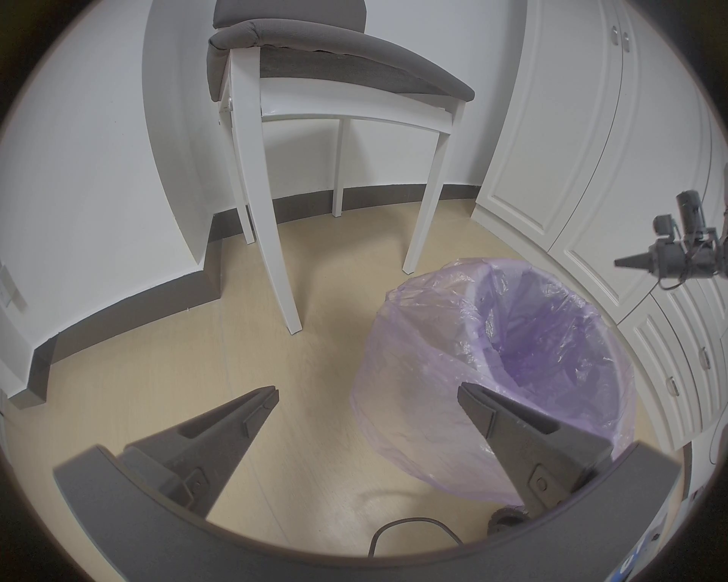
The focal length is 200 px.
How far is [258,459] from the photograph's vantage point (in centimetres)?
21.7

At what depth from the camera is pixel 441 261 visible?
587mm

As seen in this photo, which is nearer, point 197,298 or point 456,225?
point 197,298

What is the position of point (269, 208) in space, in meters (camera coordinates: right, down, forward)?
(-0.103, -0.090, 0.193)

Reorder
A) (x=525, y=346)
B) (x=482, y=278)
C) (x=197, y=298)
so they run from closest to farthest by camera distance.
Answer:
(x=482, y=278), (x=525, y=346), (x=197, y=298)

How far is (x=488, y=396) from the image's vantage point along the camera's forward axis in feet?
0.22

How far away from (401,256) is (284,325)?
0.38 m

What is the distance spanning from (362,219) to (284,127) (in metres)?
0.41

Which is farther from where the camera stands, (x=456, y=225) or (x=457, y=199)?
(x=457, y=199)

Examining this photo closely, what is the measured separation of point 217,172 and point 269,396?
63.7 centimetres

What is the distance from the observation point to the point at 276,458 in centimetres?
22.4

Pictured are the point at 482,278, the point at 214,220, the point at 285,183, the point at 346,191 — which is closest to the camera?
the point at 482,278

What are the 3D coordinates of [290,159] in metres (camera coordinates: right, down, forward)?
(-0.224, -0.407, 0.515)

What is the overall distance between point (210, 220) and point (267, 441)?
57.6 centimetres

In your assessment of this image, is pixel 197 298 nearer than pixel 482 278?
No

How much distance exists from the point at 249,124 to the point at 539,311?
1.269 feet

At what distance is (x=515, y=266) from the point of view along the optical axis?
188 mm

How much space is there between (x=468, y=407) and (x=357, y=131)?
76.2 cm

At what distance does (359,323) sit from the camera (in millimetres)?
408

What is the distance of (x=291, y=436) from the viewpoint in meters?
0.25

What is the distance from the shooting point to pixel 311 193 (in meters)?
0.62

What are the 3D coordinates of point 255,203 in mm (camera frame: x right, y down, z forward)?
(-112, -92, 180)

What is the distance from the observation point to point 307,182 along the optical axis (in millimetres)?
593
